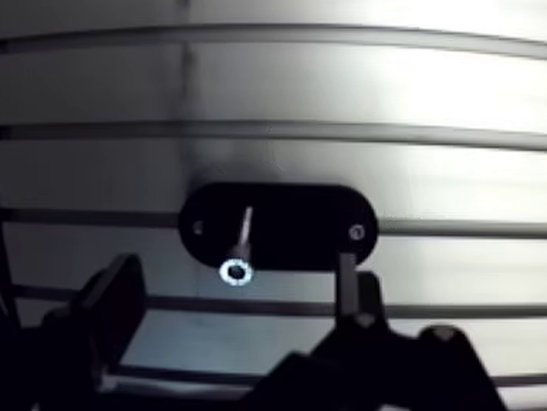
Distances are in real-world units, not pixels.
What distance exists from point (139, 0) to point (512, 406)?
1.080ft

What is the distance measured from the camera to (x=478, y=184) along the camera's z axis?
0.275 metres

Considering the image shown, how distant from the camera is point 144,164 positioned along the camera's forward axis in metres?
0.288

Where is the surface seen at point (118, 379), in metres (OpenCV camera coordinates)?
(-0.102, 0.110, 0.329)

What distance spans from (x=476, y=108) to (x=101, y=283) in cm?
20.4

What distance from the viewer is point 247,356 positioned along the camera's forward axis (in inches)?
12.38

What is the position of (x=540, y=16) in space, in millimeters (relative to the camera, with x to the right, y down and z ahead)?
(137, -100, 247)

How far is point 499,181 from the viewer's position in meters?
0.273

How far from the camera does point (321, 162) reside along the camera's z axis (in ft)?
0.919

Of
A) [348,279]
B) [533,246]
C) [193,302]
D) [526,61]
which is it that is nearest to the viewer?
[348,279]

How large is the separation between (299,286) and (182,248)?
2.67 inches

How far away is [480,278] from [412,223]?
5.1 cm

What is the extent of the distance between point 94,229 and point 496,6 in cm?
25.1

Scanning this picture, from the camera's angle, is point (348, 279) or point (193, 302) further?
point (193, 302)

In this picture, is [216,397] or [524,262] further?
[216,397]

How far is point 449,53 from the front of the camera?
0.848 feet

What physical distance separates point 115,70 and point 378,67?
0.450ft

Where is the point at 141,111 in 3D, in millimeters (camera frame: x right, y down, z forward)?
(-70, -49, 280)

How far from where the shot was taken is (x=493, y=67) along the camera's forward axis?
10.15 inches

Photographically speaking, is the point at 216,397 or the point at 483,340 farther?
the point at 216,397

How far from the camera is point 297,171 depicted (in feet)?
0.926

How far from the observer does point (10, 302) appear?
318mm

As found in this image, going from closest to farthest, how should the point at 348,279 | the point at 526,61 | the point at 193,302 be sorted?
1. the point at 348,279
2. the point at 526,61
3. the point at 193,302
